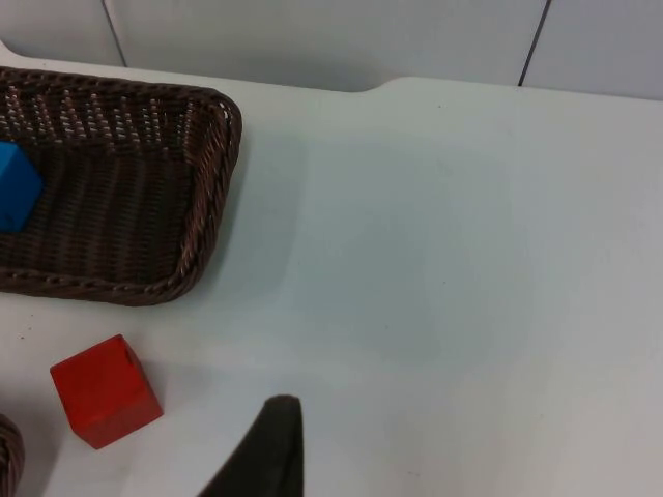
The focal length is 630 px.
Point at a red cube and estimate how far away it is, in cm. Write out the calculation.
Location: (107, 389)
Edges: (83, 351), (125, 435)
Size in pixels = sqrt((125 - 83)**2 + (435 - 351)**2) = 94 px
True size ~ 6.4 cm
Depth = focal length * true size / size in pixels = 630 * 6.4 / 94 = 42.9 cm
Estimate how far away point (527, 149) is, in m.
0.568
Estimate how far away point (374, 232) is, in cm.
52.4
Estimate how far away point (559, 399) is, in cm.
45.2
